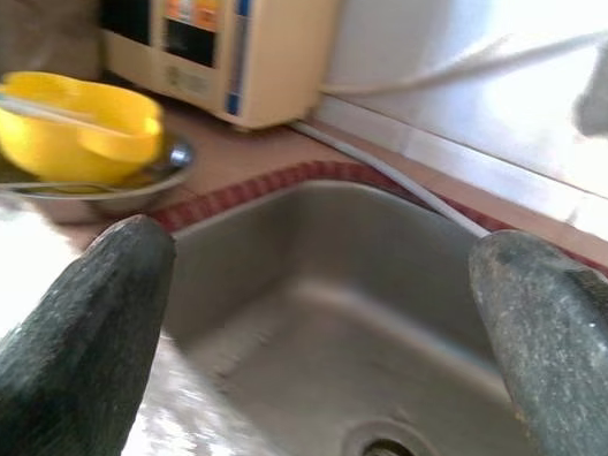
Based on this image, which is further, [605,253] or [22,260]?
[605,253]

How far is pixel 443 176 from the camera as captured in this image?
19.99 inches

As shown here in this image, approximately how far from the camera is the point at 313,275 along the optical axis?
1.658 ft

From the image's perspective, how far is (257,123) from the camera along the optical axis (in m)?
0.46

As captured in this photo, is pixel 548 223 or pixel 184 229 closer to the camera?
pixel 184 229

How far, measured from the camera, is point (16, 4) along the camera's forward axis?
1.432ft

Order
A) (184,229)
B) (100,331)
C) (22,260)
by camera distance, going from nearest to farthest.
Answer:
(100,331) → (22,260) → (184,229)

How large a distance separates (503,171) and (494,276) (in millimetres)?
435

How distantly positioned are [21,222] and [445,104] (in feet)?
1.36

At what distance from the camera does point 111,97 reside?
0.37 meters

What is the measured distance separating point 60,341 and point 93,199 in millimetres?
241

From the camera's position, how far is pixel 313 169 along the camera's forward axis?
0.47 m

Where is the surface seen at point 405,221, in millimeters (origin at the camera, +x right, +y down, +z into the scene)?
(99, -6, 457)

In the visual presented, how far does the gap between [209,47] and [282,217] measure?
0.573ft

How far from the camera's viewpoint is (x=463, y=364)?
462 millimetres

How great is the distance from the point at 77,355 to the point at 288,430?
0.37 m

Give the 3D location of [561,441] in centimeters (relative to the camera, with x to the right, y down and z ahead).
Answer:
(3.9, 3.2, 7.1)

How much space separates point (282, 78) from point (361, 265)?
0.680 ft

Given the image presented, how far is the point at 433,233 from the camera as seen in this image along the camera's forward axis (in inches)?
17.46

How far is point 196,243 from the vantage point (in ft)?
1.18

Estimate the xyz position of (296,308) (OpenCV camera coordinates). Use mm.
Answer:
(-9, 85, 496)

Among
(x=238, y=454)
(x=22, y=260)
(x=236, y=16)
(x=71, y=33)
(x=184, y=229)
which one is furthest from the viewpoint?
(x=71, y=33)

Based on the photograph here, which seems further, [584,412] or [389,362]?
[389,362]
